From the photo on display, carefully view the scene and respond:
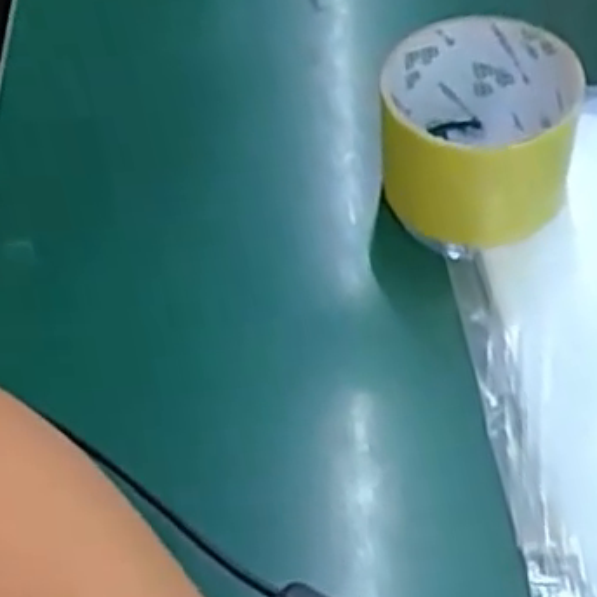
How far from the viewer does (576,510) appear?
1.191 ft

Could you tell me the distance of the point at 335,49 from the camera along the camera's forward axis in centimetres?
51.5

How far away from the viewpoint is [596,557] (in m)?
0.356

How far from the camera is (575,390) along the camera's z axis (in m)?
0.389

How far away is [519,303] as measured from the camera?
16.53 inches

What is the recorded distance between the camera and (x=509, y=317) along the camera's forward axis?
16.37 inches

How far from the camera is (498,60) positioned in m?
0.450

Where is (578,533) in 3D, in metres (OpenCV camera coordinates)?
(0.103, 0.087, 0.359)

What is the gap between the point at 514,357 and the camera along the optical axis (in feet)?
1.307

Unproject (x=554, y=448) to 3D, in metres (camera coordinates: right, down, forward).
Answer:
(0.097, 0.057, 0.375)

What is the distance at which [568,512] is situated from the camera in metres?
0.363
